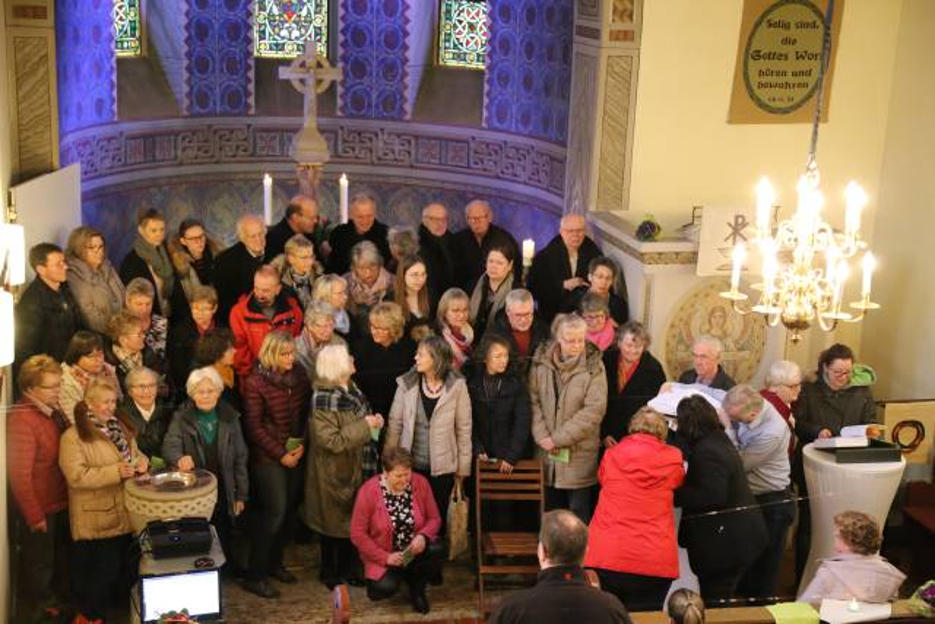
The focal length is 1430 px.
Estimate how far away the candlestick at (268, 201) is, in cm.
1014.8
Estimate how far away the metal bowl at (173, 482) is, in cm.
698.8
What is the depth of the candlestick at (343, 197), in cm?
1032.4
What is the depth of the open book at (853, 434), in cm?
792.2
